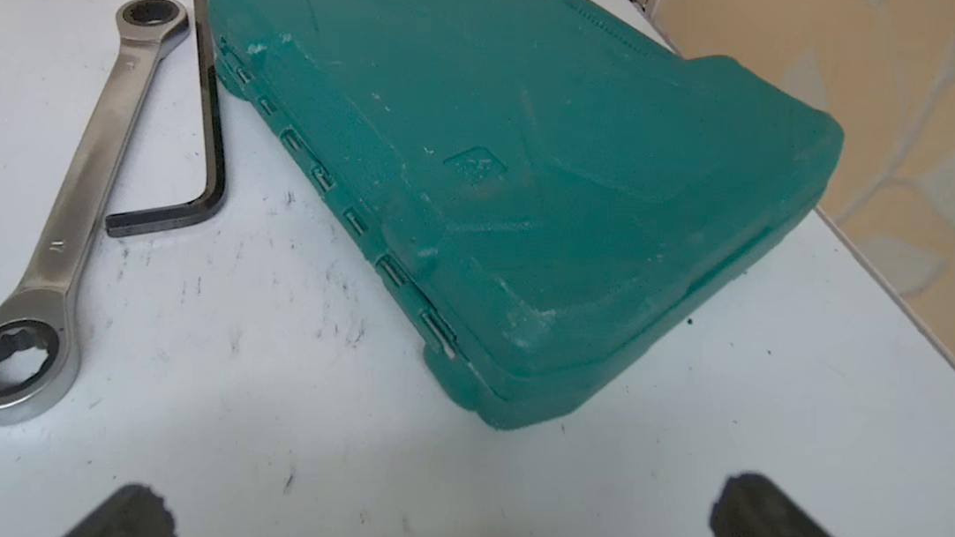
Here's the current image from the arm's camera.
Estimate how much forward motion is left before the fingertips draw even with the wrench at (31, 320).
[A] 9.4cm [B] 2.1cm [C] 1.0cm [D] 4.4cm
[A] 9.4cm
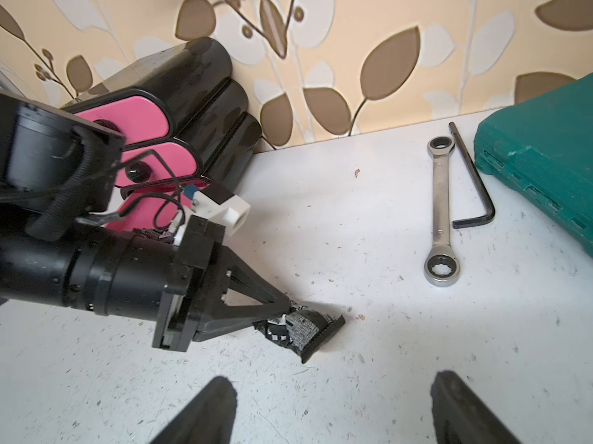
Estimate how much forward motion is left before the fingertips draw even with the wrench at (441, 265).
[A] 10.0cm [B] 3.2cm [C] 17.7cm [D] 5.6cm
[C] 17.7cm
